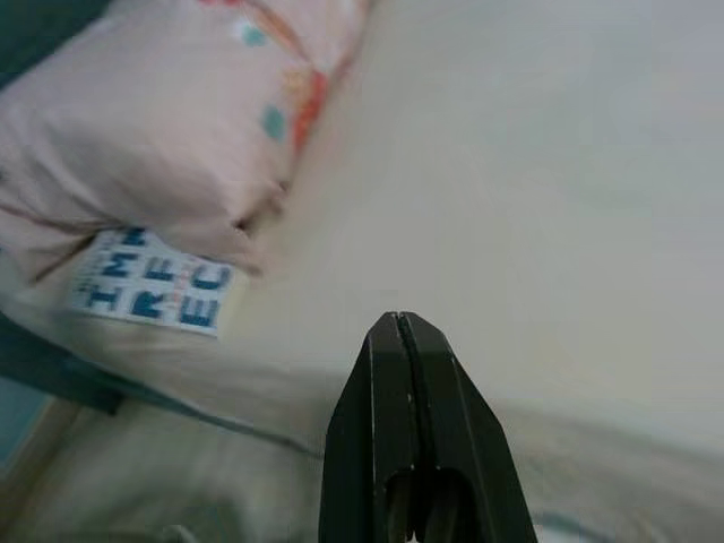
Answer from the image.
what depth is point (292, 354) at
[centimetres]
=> Close to 42.7 centimetres.
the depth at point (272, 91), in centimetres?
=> Maybe 46.2 centimetres.
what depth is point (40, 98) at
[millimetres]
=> Approximately 481 millimetres.
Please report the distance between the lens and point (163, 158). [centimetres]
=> That's 42.1 centimetres.
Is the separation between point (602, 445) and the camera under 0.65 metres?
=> Yes
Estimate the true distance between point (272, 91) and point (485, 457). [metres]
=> Estimated: 0.456 metres.
